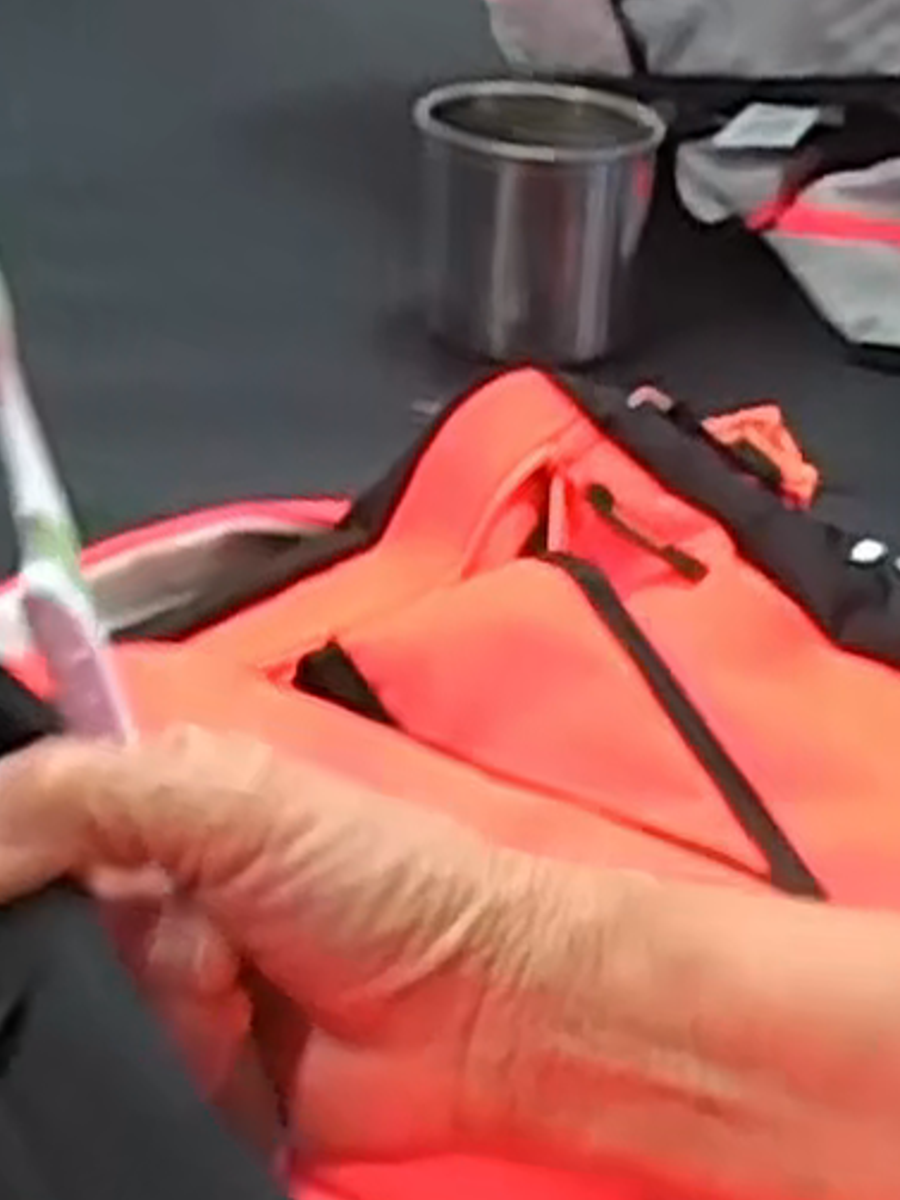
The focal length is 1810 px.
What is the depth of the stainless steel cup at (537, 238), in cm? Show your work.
Opposite edges: (537, 78), (537, 362)
Physical size ≈ 12.4 cm
Apparent size = 362 − 78 = 284 px
Distance = focal length × physical size ÷ apparent size = 1810 × 12.4 ÷ 284 = 79.0 cm
